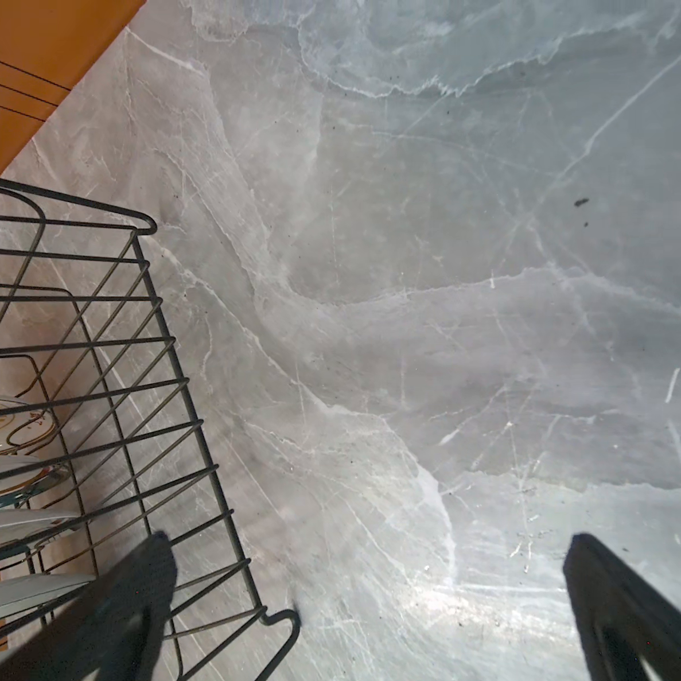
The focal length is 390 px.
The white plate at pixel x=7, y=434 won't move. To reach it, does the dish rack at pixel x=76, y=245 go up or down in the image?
down
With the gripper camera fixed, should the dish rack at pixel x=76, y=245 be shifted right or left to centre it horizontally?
right
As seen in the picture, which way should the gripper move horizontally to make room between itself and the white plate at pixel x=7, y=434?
right
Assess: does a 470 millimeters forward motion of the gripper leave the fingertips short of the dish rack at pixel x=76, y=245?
No
